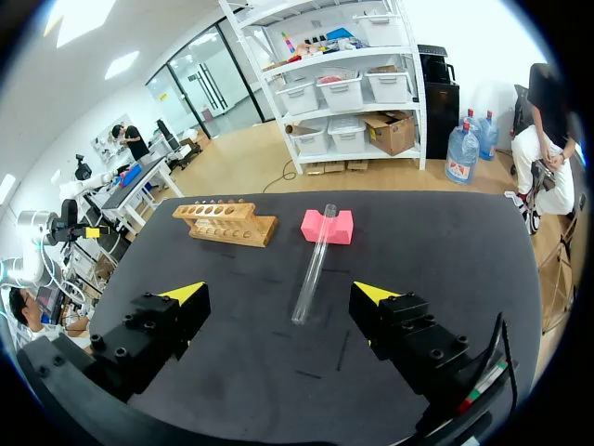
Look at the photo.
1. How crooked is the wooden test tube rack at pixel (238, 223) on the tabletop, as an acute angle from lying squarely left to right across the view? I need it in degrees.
14°
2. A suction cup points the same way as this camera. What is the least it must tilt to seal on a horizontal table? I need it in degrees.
44°
